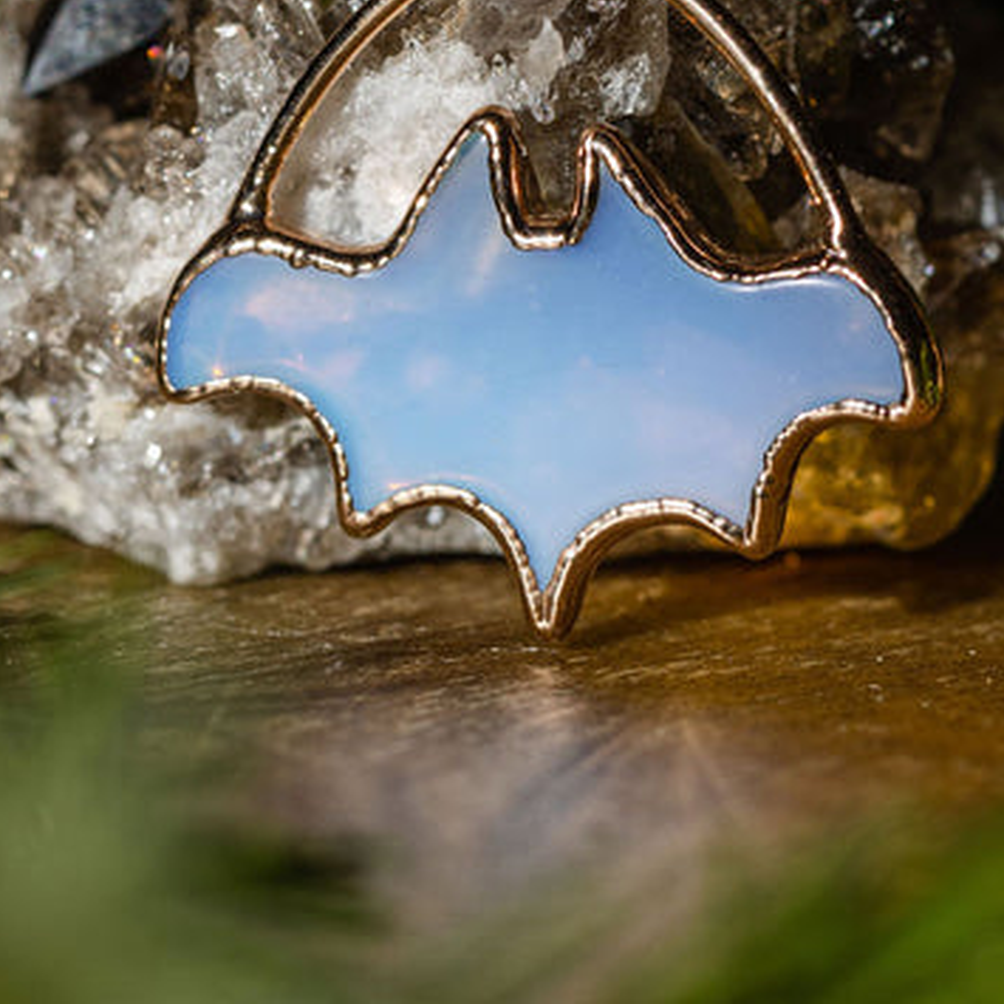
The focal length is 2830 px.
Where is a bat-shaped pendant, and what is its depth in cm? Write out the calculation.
Position in the image: (555, 323)
Endpoints: (182, 278), (940, 374)
Span in pixels = √((940 - 182)² + (374 - 278)²) = 764 px
True span ≈ 4.6 cm
Depth = focal length · true span / span in pixels = 2830 · 4.6 / 764 = 17.0 cm
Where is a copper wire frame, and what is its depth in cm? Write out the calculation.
Position in the image: (564, 233)
Endpoints: (337, 35), (813, 436)
Span in pixels = √((813 - 337)² + (436 - 35)²) = 622 px
True span ≈ 3.8 cm
Depth = focal length · true span / span in pixels = 2830 · 3.8 / 622 = 17.3 cm
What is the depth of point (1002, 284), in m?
0.190
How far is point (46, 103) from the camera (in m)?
0.198
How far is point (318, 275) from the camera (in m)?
0.175
